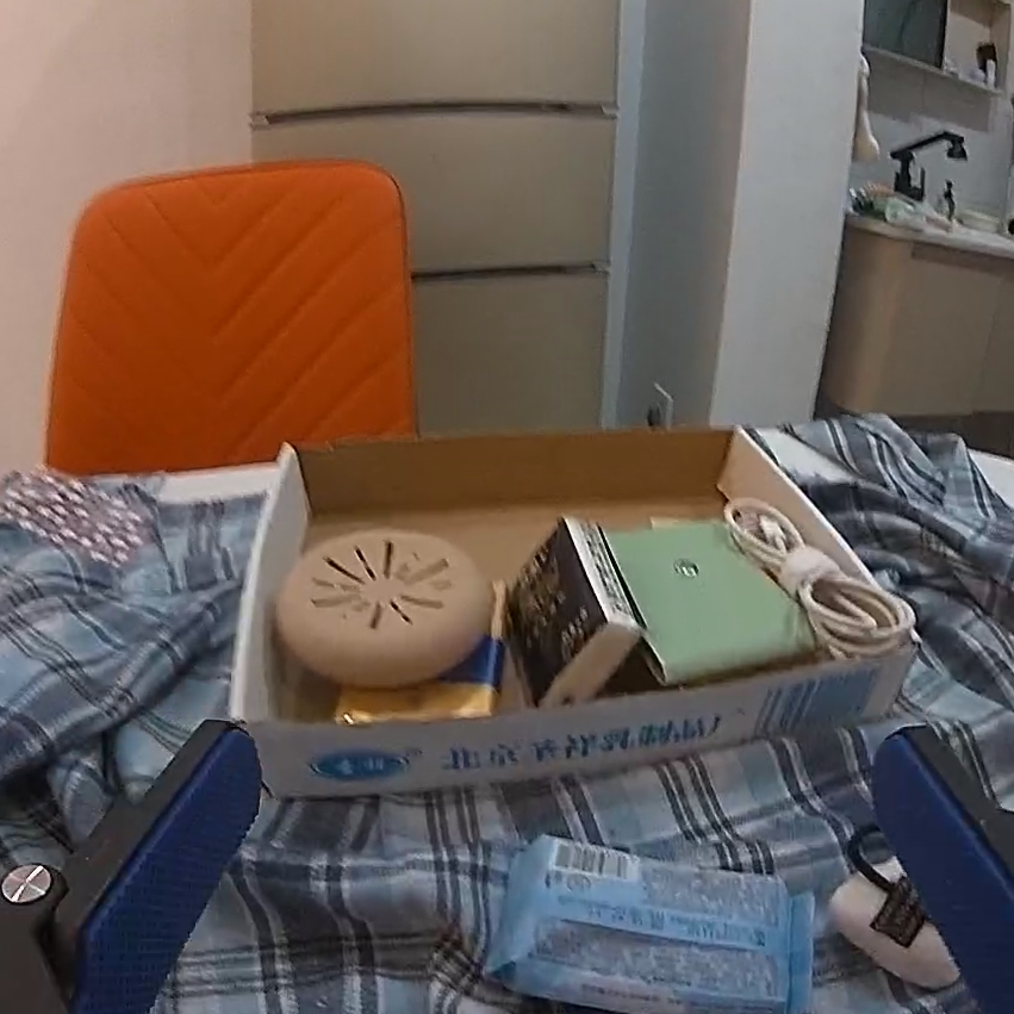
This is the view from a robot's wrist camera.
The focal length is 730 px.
Question: Depth from the camera, the cardboard box near column 493, row 498 as reference: is the beige round disc farther or closer?
Answer: Closer.

Question: When the fridge near column 434, row 68 is moved over to the beige round disc, does it end up farther from the camera or closer to it?
Answer: Closer.

Question: Estimate the width of the beige round disc: is it below 44 millimeters? (yes/no)
Answer: No.

Question: The fridge near column 434, row 68 is the goal: which vertical direction on screen gets the beige round disc there?
Answer: Up.

Question: To drag the fridge near column 434, row 68 across to the cardboard box near column 493, row 498, does it go up or down in the image?
Answer: Down.

